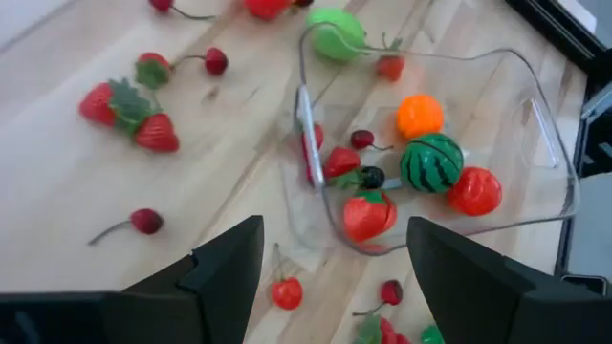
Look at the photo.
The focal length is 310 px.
Does a push to the left in the image carry the orange ball located at 419,110 toward or away from the cherry located at 145,220?
Toward

Suppose the round red fruit located at 474,195 and a cup placed at the exact middle of the image trade positions. Which way does the cup travel, left or right?
Right

Would sliding the cherry located at 145,220 rightward in the image start closing the horizontal gap to the orange ball located at 419,110?
Yes

If something moved straight from the lens to each object at the same pace, which trip, to the cherry located at 145,220 or the orange ball located at 419,110, would be slower?
The orange ball

